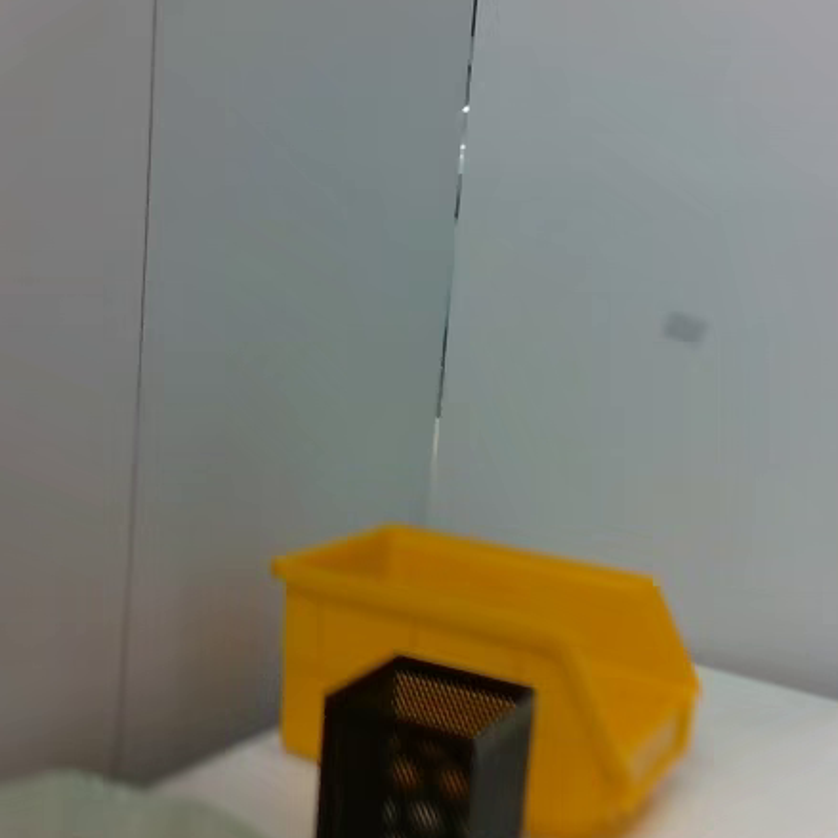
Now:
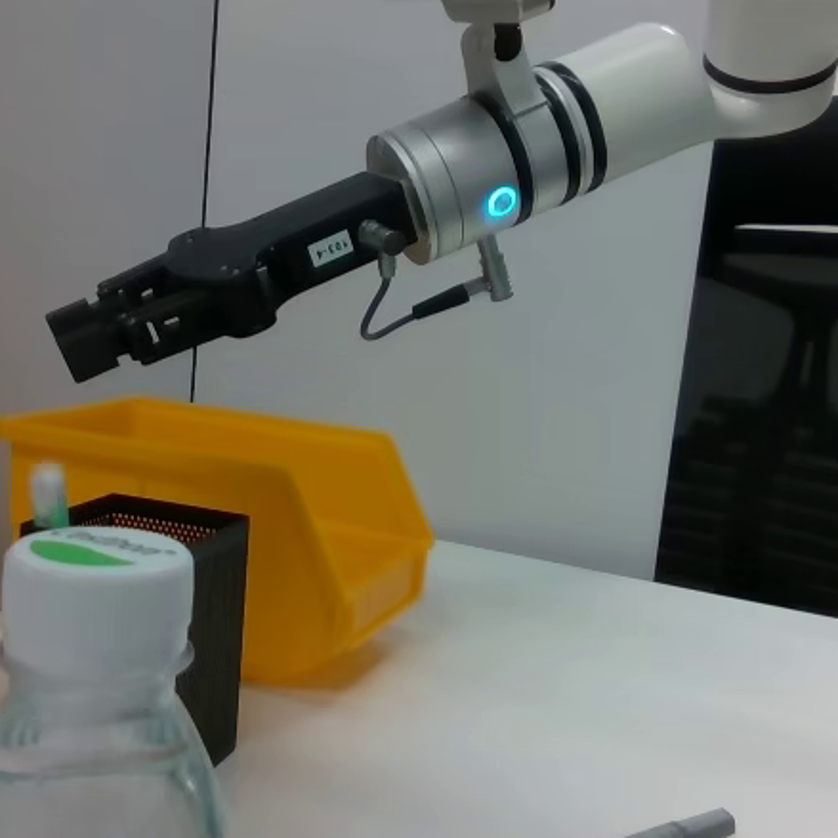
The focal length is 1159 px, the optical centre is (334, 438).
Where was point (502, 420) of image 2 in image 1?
[758, 542]
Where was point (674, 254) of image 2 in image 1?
out of view
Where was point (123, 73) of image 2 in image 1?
[382, 208]
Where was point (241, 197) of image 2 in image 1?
[486, 313]
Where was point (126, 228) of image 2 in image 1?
[380, 351]
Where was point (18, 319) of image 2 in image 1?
[285, 449]
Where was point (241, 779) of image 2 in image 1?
out of view
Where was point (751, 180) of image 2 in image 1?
out of view
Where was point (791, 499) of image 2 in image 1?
out of view
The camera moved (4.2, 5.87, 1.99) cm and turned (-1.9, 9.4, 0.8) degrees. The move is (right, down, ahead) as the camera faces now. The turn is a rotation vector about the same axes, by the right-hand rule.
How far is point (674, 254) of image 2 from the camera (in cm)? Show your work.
Same point in image 1: out of view, so can't triangulate
Depth ≈ 86.2 cm
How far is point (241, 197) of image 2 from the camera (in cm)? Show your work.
Same point in image 1: (486, 313)
Lens distortion: small
Corrected for the turn = (486, 313) rotated by (1.9, -9.4, -0.8) degrees = (293, 274)
Disparity in y = 274 - 197 = 77 px
Pixels from centre = 274 - 438 = -164 px
Depth = (focal length * move down - pixels from centre * move ahead) / disparity = (1159 * 5.87 - (-164) * 1.99) / 77 = (6803.33 - (-326.36)) / 77 = 7129.69 / 77 = 92.6 cm
